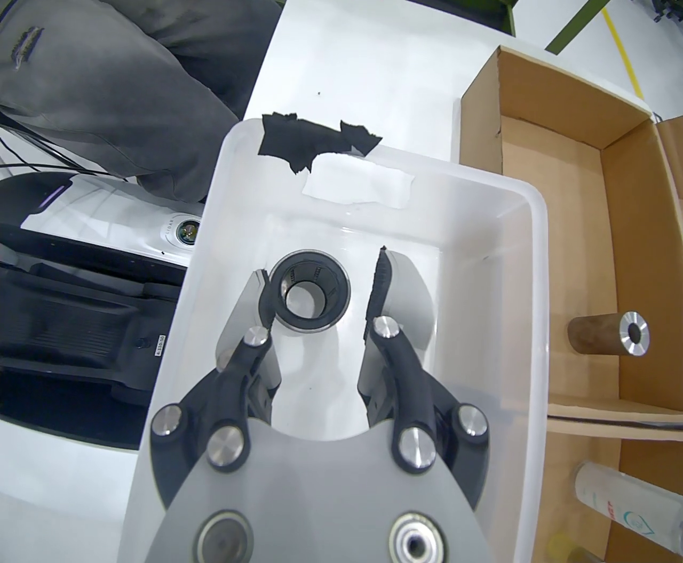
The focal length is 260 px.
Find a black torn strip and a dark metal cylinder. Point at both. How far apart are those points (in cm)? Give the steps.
Black torn strip: pixel (292, 139), depth ≈ 14.6 cm
Dark metal cylinder: pixel (589, 331), depth ≈ 21.7 cm
Gap in the image plane ≈ 29.4 cm
Depth gap = 21.7 - 14.6 = 7.1 cm
Straight-line distance = √(gap in the image plane² + depth gap²) = √(29.4² + 7.1²) = 30.2 cm
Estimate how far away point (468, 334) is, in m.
0.190
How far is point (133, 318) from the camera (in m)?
0.487
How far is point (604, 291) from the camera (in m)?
0.251
